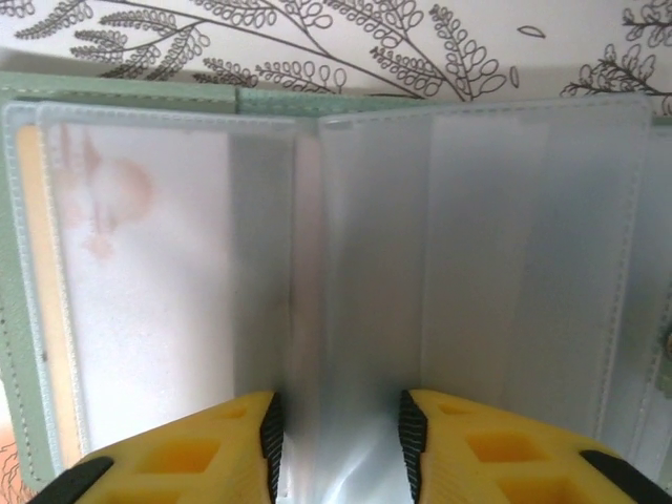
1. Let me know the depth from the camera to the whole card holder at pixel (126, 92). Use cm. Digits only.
8.2
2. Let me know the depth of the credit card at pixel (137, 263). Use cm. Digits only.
8.7
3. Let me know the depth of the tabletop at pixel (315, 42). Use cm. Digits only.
7.9
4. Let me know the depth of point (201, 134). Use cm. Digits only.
7.8
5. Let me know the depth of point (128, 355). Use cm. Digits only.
9.3
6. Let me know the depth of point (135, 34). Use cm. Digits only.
8.2
